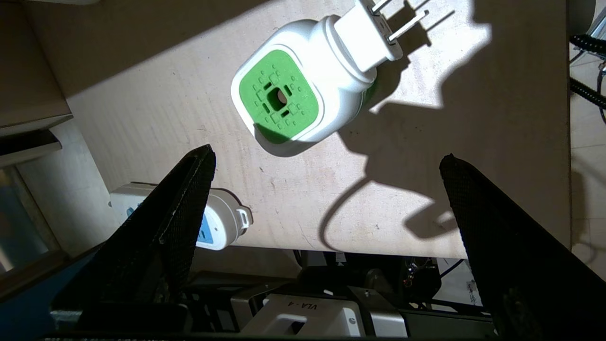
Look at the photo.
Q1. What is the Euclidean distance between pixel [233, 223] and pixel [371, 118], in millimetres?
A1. Measured point to point, pixel [233, 223] and pixel [371, 118] are 150 millimetres apart.

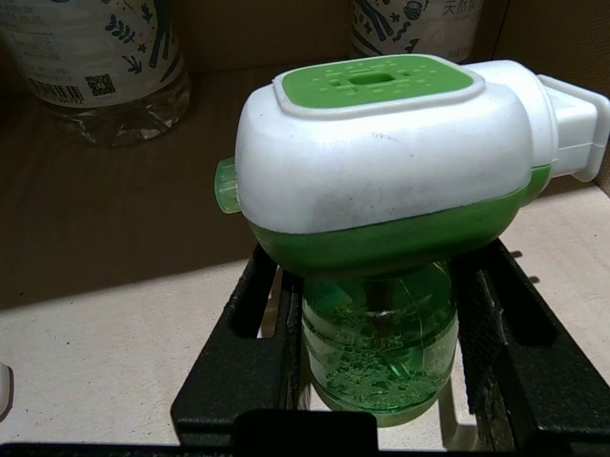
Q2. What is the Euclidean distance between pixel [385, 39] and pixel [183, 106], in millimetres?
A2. Measured point to point, pixel [385, 39] and pixel [183, 106] are 106 millimetres apart.

